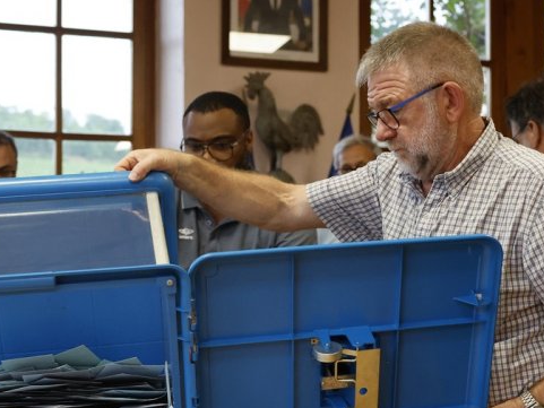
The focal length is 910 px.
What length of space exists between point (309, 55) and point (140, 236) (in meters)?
2.84

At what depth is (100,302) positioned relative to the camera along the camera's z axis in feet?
3.96

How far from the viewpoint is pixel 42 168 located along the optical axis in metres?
3.97

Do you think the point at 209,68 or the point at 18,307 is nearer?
the point at 18,307

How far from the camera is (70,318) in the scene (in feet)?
3.94

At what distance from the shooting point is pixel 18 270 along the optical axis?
1.33 m

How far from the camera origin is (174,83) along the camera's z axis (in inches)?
154

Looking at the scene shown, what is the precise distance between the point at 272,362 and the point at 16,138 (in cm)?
314

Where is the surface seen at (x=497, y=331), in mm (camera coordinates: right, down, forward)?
(305, 173, 1235)

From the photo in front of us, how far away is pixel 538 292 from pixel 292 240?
3.10 feet

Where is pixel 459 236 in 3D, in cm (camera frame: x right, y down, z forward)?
(21, 4, 105)

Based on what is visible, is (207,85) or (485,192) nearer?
(485,192)

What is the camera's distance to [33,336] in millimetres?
1187

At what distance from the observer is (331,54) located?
4.07 metres

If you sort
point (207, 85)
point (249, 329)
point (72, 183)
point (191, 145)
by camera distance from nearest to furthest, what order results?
point (249, 329) → point (72, 183) → point (191, 145) → point (207, 85)

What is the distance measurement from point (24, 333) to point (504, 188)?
0.68 m

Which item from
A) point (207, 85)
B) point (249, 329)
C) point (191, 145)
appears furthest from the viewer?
point (207, 85)

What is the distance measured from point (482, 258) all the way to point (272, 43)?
2.99 m

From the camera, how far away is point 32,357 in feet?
3.78

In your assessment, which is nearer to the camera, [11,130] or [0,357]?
[0,357]

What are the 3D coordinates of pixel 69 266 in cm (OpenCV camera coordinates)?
(-30, 9, 134)

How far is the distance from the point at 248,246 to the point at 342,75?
7.04 ft

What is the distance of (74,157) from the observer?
4.03m
